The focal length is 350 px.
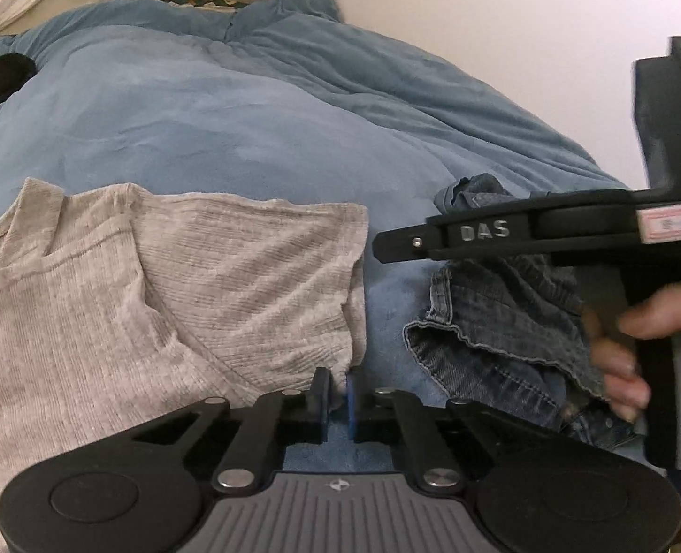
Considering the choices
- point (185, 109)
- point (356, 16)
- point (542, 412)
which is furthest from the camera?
point (356, 16)

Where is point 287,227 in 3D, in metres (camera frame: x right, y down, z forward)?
(-0.035, -0.033, 0.232)

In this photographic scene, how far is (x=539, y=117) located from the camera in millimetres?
724

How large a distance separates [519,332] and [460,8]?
1025mm

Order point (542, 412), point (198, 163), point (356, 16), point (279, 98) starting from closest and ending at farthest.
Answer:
point (542, 412) → point (198, 163) → point (279, 98) → point (356, 16)

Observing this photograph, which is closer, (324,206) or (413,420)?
(413,420)

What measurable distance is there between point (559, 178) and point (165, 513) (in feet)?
2.32

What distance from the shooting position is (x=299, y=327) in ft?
0.60

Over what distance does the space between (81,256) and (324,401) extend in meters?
0.19

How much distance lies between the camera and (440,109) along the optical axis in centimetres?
70.5

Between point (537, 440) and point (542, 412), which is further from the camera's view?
point (542, 412)

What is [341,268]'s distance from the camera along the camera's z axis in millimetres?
210

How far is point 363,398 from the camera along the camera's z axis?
10.4cm

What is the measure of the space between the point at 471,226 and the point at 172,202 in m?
0.20

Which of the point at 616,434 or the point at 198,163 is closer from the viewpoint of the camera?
the point at 616,434

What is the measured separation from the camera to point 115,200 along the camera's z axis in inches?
8.56

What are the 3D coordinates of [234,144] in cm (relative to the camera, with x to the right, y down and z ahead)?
(-9.2, -11.7, 28.3)

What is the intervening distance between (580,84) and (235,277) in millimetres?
901

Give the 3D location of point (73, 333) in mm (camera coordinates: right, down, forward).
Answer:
(-150, 30, 154)

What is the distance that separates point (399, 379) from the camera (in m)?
0.17

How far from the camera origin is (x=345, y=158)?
0.32 metres

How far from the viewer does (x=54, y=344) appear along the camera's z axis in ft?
0.48

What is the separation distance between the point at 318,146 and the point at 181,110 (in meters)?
0.16
